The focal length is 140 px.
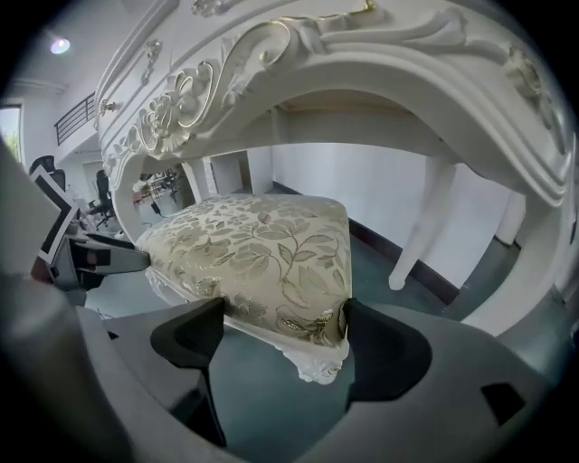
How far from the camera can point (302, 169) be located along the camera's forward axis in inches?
46.02

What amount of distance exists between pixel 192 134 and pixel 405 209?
80.5 cm

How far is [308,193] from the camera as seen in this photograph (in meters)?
1.212

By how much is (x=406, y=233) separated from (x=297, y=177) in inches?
40.30

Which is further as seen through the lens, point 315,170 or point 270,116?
point 315,170

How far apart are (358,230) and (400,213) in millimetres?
303

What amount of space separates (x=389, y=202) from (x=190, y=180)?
984mm

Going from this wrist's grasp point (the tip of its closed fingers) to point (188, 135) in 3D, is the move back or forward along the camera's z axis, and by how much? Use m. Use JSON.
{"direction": "back", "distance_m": 0.023}

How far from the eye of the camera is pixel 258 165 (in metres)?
1.427

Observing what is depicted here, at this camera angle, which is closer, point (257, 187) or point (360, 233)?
point (360, 233)

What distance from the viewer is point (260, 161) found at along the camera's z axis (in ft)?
4.696

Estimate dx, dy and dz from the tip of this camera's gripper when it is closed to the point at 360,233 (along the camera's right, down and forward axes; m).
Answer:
(0.471, -0.026, 0.747)

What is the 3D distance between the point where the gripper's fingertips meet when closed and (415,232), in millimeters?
534

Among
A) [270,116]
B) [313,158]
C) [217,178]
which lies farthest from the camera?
[217,178]

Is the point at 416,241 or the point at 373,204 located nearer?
the point at 416,241

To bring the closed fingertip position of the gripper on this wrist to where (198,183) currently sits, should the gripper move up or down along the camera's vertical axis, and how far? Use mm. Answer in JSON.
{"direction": "up", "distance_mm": 260}

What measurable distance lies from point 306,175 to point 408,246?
0.964 meters

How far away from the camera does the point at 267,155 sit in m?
1.492

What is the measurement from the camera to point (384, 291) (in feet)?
1.787

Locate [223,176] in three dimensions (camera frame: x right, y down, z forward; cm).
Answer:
(-83.2, -65.8, 153.4)

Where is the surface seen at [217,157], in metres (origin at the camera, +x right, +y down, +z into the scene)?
(-0.856, -0.841, 1.373)

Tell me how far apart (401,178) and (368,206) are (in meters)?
0.251

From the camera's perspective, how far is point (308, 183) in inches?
45.51

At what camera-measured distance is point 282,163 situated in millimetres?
1420

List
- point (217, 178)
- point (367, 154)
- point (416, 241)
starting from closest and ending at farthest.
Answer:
1. point (416, 241)
2. point (367, 154)
3. point (217, 178)

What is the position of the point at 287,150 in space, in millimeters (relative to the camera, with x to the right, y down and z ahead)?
(-38, -807, 1276)

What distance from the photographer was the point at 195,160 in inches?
18.30
